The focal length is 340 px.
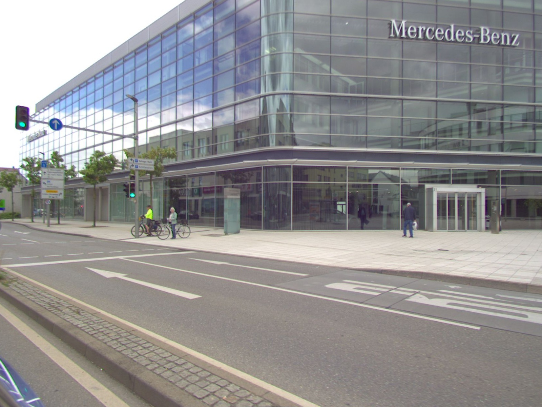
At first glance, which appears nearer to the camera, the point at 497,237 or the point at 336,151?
the point at 497,237

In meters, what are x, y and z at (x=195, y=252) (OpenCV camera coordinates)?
(-3.00, 1.89, 13.55)

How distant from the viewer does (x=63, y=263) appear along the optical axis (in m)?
9.88

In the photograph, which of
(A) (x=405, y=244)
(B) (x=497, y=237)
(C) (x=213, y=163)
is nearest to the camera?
(A) (x=405, y=244)

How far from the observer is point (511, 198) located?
4621 centimetres

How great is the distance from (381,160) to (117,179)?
2386cm

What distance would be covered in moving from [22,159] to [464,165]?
4733 centimetres

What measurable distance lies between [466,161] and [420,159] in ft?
11.0

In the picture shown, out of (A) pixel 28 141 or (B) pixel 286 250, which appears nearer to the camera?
(B) pixel 286 250

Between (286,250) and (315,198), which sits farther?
(315,198)

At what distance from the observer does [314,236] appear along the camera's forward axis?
18.6 meters

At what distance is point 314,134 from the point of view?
21.1 m

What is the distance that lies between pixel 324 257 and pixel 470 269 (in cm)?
437

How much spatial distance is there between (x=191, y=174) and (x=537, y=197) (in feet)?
149

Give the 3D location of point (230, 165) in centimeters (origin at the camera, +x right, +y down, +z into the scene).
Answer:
(-254, -235, 2142)

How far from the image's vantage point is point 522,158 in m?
22.9

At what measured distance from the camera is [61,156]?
1472 inches

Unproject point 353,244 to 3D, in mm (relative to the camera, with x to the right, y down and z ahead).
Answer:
(3859, 1844, 15689)

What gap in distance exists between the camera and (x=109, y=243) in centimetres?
1717

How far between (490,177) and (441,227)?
30474 mm

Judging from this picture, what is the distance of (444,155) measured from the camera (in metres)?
22.3

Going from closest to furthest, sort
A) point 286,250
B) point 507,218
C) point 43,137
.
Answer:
1. point 286,250
2. point 507,218
3. point 43,137

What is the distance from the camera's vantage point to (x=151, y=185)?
23692 mm
